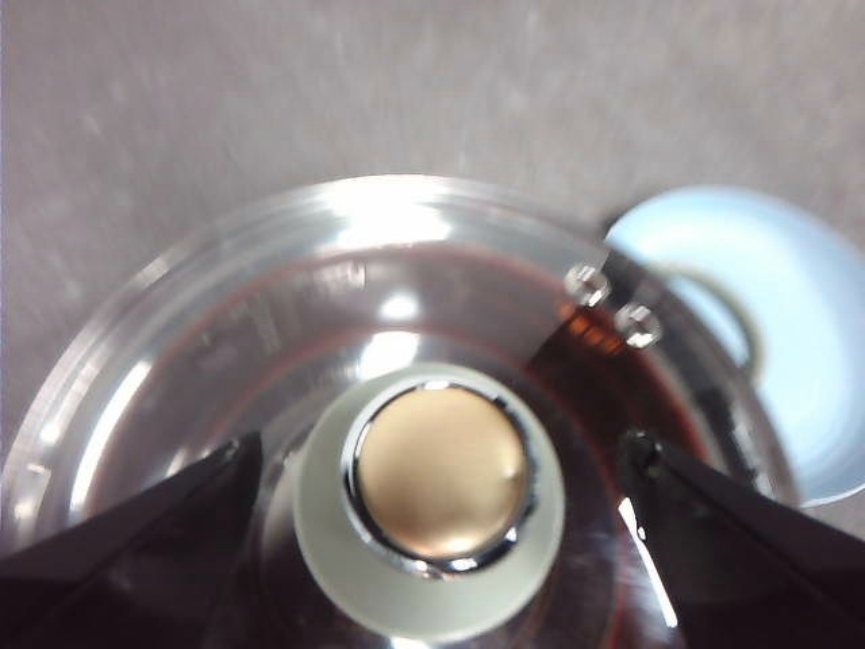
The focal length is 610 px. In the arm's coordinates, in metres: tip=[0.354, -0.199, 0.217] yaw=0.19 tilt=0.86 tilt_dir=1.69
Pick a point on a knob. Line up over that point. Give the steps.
Knob: at (430, 503)
Spot straight below the gripper: (438, 463)
Error right in the picture ≈ -0.002 m
Error up in the picture ≈ -0.010 m
Picture right, in the arm's axes = (cos(yaw), sin(yaw)) = (cos(0.19), sin(0.19)) = (0.982, 0.189)
Picture up, in the arm's axes = (-sin(yaw), cos(yaw)) = (-0.189, 0.982)
Move = error right × picture right + error up × picture up = -0.002 × (0.982, 0.189) + (-0.010) × (-0.189, 0.982) = (0.000, -0.010) m
New position = tip + move = (0.354, -0.199) + (0.000, -0.010) = (0.354, -0.209) m
Length of the move = √(0.000² + (-0.010)²) = 0.010 m
Lined up before the move (within 0.02 m)? 0.010 < 0.02, so yes
